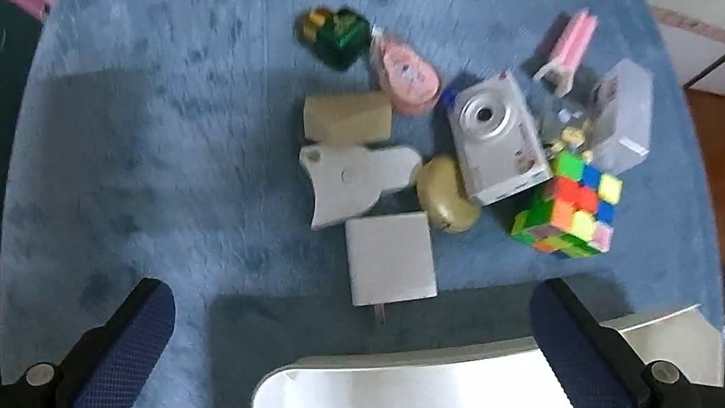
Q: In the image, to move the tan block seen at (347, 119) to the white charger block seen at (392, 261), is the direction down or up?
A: down
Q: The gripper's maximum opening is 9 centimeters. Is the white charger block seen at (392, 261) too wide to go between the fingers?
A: no
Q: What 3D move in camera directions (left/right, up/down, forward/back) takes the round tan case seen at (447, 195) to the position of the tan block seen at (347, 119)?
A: left 6.2 centimeters, then up 4.7 centimeters, then back 0.2 centimeters
